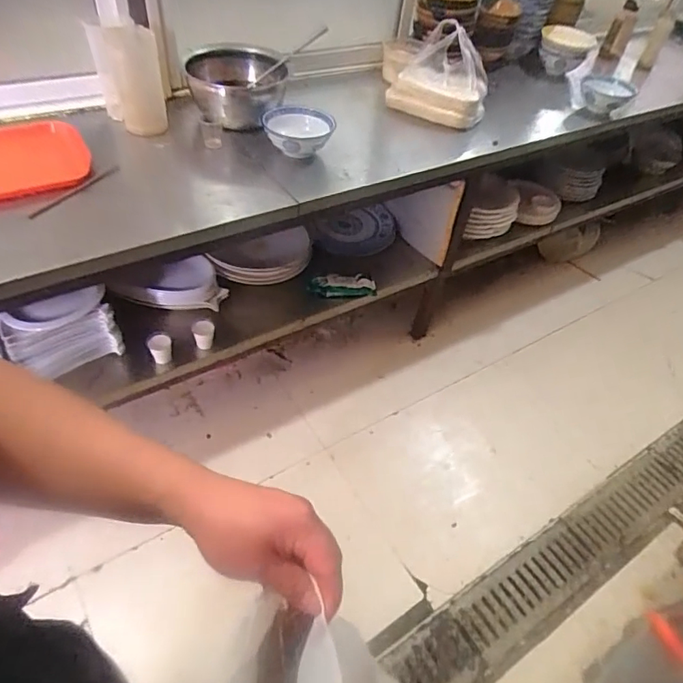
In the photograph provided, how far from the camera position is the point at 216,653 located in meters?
1.310

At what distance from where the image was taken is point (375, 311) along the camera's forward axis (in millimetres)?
2105

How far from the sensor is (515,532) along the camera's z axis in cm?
160.6

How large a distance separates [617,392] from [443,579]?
108.9 centimetres

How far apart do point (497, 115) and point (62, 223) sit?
4.216 feet

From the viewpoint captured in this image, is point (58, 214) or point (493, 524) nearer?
point (58, 214)

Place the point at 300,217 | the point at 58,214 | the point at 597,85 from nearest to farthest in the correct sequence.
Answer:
the point at 58,214
the point at 300,217
the point at 597,85

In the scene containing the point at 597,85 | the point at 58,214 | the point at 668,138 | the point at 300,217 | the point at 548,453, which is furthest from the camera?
the point at 668,138

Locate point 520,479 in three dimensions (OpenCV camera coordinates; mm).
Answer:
(615, 474, 1725)

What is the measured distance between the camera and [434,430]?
180.6cm

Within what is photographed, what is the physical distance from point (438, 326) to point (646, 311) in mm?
984

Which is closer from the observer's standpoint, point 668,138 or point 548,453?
point 548,453

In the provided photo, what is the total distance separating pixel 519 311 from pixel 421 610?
1.308 metres

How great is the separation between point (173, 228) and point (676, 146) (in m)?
2.121

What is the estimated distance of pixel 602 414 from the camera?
1932 mm

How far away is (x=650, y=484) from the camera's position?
1762 mm

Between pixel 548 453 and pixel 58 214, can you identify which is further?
pixel 548 453

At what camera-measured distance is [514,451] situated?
5.864ft

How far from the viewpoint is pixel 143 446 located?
1.270 ft

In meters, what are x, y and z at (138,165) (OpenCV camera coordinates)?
(-0.486, -0.420, 1.200)

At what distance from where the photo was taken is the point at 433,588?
146.3 cm

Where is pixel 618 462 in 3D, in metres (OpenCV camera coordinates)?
(0.990, 0.433, 1.795)

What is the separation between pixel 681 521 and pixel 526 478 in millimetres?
507
